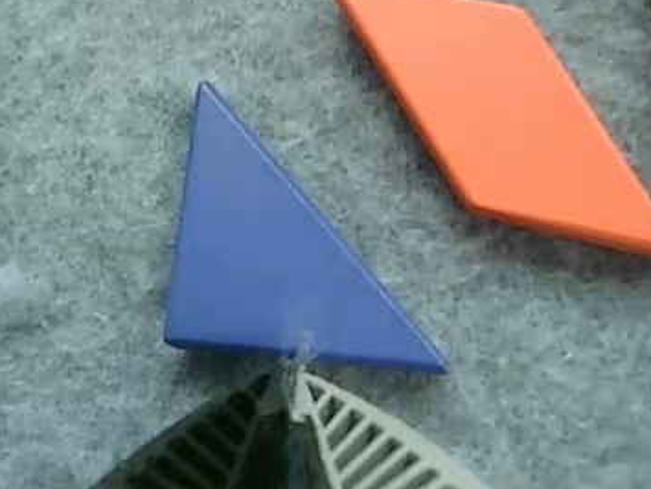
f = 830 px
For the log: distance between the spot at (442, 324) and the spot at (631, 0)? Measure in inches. 2.6 inches
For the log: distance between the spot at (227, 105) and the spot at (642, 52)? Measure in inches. 2.8 inches
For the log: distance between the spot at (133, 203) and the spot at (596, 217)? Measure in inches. 3.1 inches
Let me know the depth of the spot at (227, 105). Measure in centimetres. 14.1 centimetres
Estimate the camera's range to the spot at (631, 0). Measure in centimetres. 14.7 centimetres
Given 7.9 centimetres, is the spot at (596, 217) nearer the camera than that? No
